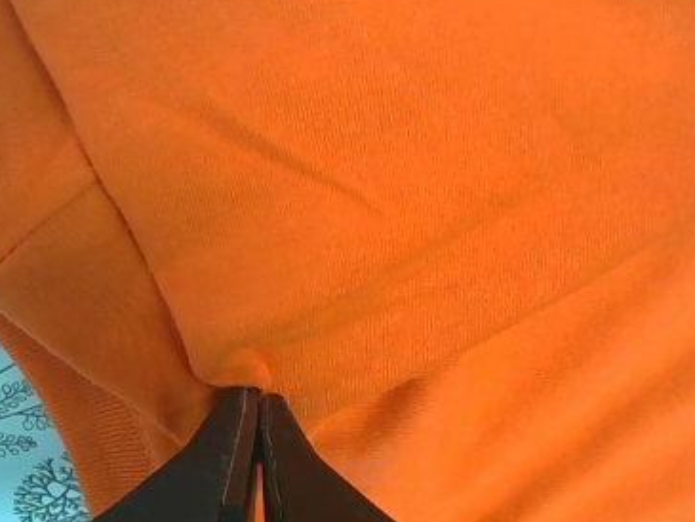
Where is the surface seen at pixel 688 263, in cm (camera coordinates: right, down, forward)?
(6.9, 0.1, 16.2)

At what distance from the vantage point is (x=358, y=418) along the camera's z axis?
152mm

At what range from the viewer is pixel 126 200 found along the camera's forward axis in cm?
12.0

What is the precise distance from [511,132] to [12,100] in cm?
8.1

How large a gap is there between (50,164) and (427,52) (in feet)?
0.20

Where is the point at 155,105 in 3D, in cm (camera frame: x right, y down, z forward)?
(-3.0, -2.4, 11.5)

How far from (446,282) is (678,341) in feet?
0.21

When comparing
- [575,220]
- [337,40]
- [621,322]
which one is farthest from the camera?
[621,322]

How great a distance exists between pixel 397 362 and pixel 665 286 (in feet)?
0.20

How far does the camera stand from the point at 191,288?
127 mm

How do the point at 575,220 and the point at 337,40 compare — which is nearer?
the point at 337,40

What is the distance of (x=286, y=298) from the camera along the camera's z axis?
0.426 ft

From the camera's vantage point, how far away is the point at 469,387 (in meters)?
0.16

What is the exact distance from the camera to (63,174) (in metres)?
0.12

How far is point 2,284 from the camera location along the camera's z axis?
0.12 metres

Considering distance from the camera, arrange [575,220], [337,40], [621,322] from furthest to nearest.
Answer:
[621,322] → [575,220] → [337,40]

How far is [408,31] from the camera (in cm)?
12.1

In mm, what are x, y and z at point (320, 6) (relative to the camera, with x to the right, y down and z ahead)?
(-4, -38, 116)

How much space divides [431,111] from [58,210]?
63 millimetres

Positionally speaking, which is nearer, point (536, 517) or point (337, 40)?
point (337, 40)

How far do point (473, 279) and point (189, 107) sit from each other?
0.194 feet

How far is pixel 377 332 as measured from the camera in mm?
138
